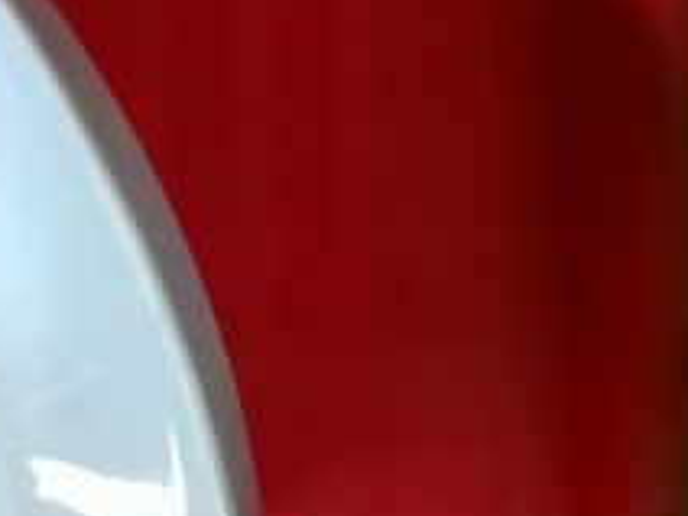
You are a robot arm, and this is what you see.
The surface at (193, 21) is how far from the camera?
16.9 centimetres
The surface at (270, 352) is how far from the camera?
17.9 centimetres
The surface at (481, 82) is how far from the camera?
16.7 centimetres
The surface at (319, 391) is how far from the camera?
17.9 centimetres
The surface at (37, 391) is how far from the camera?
12.2 centimetres
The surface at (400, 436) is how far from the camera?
18.0 centimetres
